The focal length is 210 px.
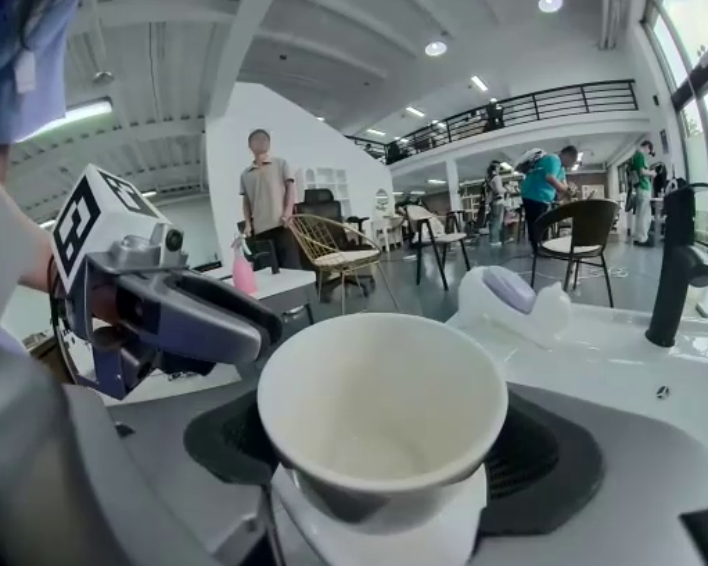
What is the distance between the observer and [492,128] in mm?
4139

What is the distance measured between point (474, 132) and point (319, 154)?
4553mm

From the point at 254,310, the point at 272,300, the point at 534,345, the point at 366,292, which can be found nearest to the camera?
the point at 254,310

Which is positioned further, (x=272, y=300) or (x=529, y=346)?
(x=272, y=300)

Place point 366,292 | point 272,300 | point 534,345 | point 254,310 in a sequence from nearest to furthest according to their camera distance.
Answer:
point 254,310 → point 534,345 → point 272,300 → point 366,292

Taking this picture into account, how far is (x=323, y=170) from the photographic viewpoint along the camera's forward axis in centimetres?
378.3

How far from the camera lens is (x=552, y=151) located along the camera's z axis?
3447mm

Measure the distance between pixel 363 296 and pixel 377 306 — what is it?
0.325 m

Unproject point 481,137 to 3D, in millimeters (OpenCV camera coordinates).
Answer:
(3255, -3910, 4238)

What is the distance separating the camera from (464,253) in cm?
192.5

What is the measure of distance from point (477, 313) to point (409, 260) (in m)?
3.063

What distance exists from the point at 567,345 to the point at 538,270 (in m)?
2.089

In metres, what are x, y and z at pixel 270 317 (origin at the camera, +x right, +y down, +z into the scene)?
(-0.065, 0.027, 0.162)

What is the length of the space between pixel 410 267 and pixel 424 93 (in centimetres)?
621.8

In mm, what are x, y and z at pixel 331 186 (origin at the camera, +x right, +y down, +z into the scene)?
(-469, -1899, 3935)

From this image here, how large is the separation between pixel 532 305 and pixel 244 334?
0.982 ft

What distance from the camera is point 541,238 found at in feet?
3.113

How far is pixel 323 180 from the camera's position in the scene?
3794mm

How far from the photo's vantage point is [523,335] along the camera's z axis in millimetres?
212

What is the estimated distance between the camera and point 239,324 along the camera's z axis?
0.385ft

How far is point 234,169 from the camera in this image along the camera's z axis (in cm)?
241.7

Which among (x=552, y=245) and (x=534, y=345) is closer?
(x=534, y=345)

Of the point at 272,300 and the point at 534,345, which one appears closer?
the point at 534,345
